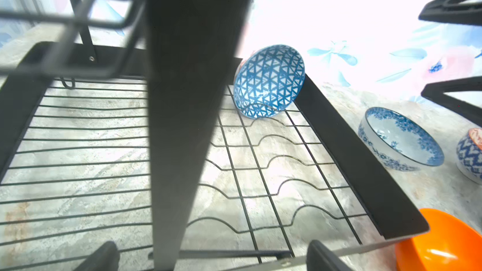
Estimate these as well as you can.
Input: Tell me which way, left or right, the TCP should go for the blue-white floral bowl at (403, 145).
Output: Right.
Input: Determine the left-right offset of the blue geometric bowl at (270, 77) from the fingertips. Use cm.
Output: Right by 10.2 centimeters.
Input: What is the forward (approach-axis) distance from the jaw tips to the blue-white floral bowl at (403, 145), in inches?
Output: 9.6 inches.
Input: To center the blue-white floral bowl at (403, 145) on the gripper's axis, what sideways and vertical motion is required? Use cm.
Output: Right by 34.9 centimeters, down by 7.7 centimeters.
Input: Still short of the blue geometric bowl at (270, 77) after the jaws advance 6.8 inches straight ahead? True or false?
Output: True.
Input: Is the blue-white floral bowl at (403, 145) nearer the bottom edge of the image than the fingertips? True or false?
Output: False.
